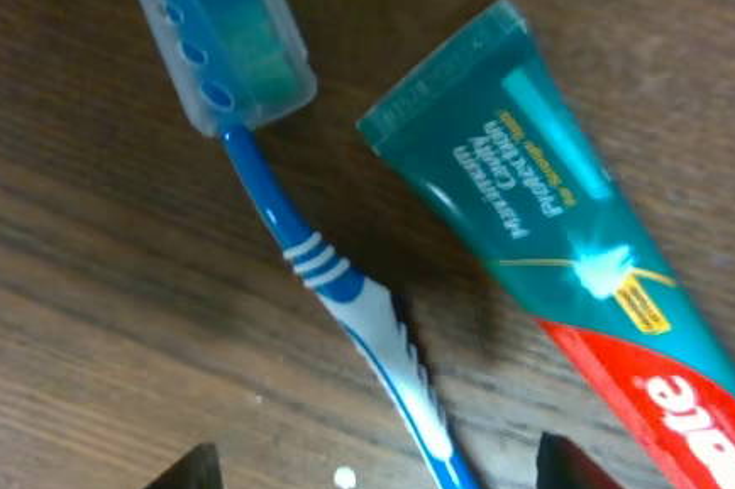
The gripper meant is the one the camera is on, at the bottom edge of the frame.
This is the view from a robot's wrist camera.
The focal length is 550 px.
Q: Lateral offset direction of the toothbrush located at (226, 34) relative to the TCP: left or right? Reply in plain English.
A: For the toothbrush located at (226, 34), it's left.
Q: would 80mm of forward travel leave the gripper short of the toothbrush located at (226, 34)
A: No.
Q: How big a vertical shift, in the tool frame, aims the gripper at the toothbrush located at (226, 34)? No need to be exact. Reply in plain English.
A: 69mm up in the tool frame.
